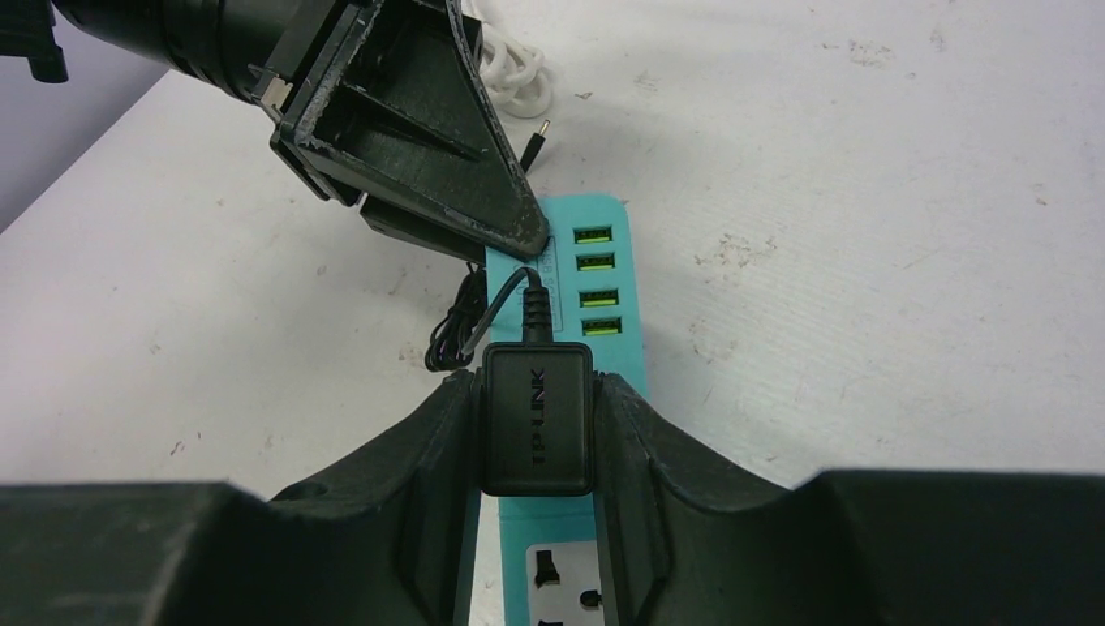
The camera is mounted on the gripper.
If the camera moved only as far as the black adapter is away, would it still fall short of the teal power strip? Answer: yes
Would the black adapter have a smaller row number than the teal power strip in an image array where row 0 is the top? Answer: no
Which would a tape measure from the camera show a bigger reading for, the teal power strip or the black adapter? Answer: the teal power strip
